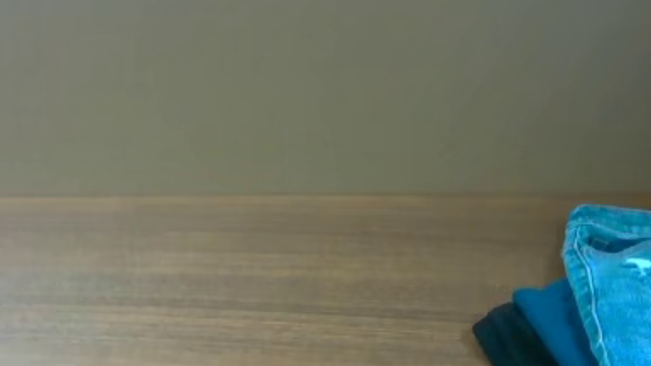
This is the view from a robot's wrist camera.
Which has the larger depth value, the point at (473, 198) or the point at (161, 344)?
the point at (473, 198)
Which has the larger depth value, the point at (61, 107) or the point at (412, 231)?
the point at (61, 107)
Which has the larger depth value, the point at (641, 284) or the point at (376, 198)?
the point at (376, 198)
